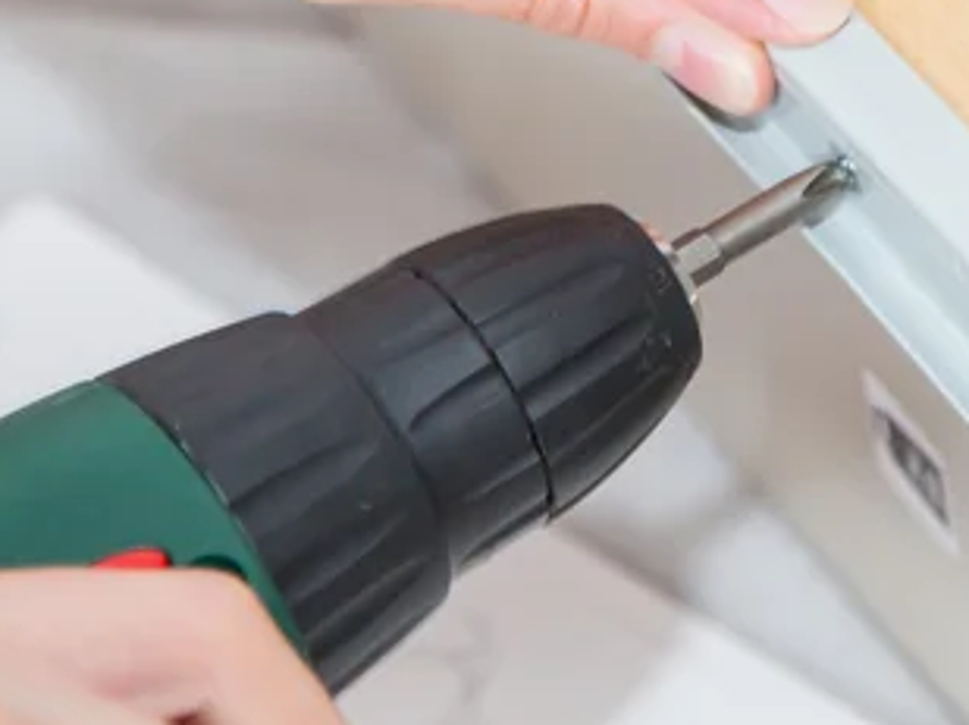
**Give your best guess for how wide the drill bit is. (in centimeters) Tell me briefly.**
It measures about 0.6 centimetres.

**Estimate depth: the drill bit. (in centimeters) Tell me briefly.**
I'd say 46.3 centimetres.

